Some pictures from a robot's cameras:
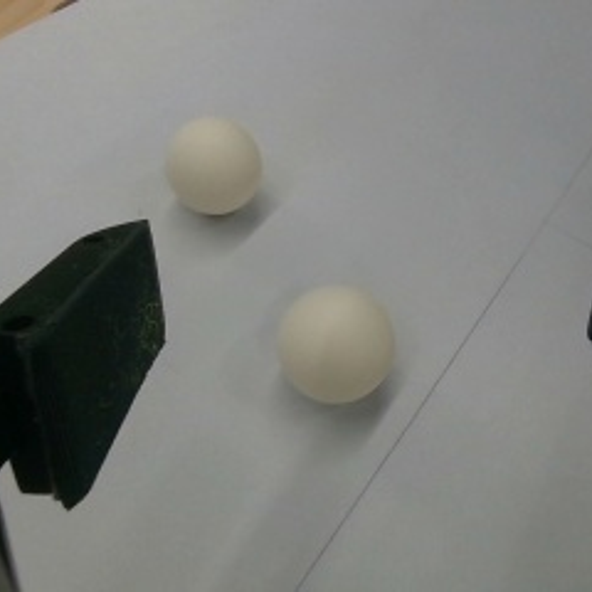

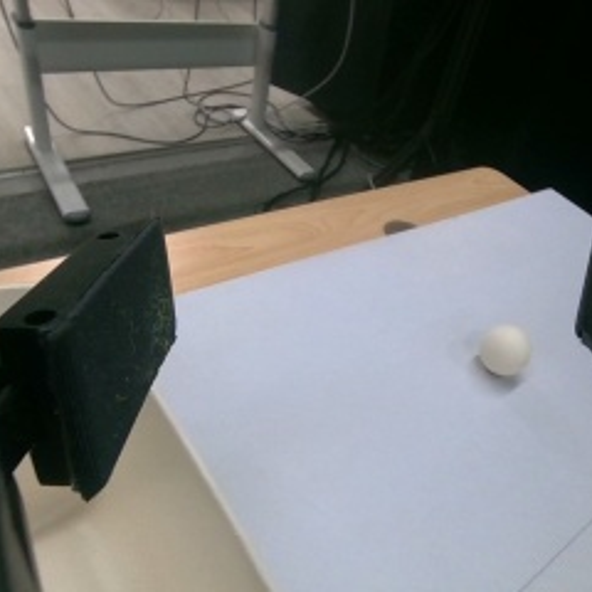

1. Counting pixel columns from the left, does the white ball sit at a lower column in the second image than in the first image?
no
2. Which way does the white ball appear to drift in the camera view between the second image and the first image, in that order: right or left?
left
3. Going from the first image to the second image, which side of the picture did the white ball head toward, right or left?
right
